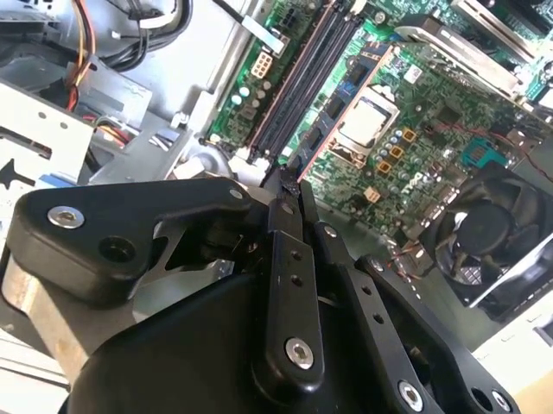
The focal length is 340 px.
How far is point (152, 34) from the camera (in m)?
0.281
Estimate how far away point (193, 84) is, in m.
0.312
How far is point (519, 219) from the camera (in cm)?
24.0
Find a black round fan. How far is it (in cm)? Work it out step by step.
Location: (492, 242)
Edge pixels: (441, 269), (533, 188)
Size in pixels = √((533 − 441)² + (269 − 188)²) = 123 px
Actual size ≈ 9.0 cm
Distance from the camera = focal length × actual size / size in pixels = 340 × 9.0 / 123 = 24.9 cm
